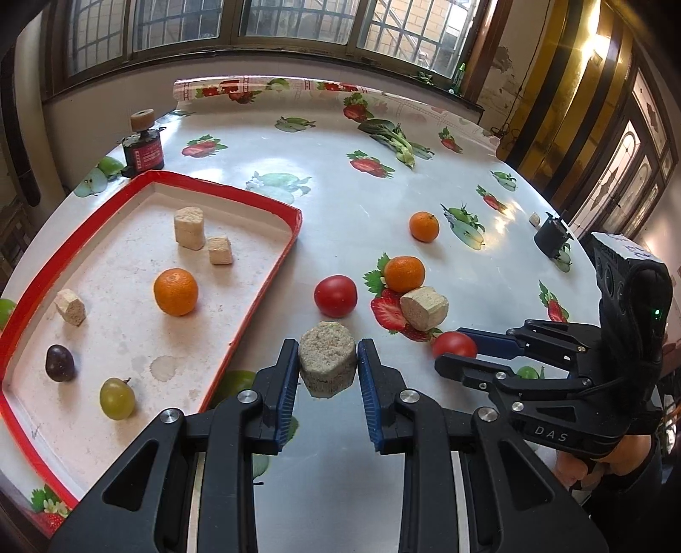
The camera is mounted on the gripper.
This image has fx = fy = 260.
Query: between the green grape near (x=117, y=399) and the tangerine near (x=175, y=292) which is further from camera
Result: My answer is the tangerine.
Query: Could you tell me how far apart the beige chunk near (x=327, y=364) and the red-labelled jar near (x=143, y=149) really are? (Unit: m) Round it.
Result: About 0.35 m apart.
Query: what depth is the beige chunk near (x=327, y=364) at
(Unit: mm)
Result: Approximately 104 mm.
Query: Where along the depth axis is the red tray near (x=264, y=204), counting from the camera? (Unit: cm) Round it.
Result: I'd say 24 cm.
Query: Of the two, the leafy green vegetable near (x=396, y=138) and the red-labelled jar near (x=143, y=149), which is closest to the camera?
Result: The red-labelled jar is the nearer one.
